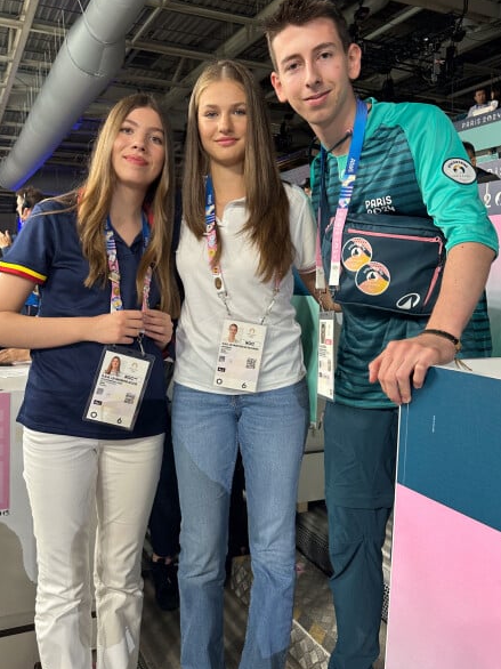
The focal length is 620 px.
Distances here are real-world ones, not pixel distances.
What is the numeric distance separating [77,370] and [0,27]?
7.83 metres

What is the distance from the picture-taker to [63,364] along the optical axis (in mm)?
1273

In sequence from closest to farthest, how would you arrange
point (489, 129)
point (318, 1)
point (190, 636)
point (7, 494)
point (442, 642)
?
point (442, 642) < point (318, 1) < point (190, 636) < point (7, 494) < point (489, 129)

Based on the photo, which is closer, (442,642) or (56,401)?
(442,642)

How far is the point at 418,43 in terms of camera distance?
6918 millimetres

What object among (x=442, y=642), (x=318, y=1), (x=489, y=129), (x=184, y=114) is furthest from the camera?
(x=184, y=114)

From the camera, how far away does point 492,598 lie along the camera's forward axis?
2.27ft

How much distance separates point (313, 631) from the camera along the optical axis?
5.81 ft

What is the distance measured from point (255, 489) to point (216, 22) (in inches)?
294

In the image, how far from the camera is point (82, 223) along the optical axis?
1284mm

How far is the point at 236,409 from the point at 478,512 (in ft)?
2.34

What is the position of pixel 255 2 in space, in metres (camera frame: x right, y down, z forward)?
(0.05, -3.63, 6.80)

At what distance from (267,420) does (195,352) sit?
0.21m

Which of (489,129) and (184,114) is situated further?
(184,114)

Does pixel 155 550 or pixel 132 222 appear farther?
pixel 155 550

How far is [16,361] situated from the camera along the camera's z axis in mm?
2304

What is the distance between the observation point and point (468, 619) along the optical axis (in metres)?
0.73

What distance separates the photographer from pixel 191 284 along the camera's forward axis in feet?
4.46

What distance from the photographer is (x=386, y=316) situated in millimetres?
1214

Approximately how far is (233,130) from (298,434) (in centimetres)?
67

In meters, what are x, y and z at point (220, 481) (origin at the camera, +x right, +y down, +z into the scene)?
(-0.07, 0.33, 1.38)

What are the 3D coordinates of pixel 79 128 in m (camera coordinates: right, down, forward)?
(-3.43, -4.12, 12.32)

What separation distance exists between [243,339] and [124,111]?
1.80ft
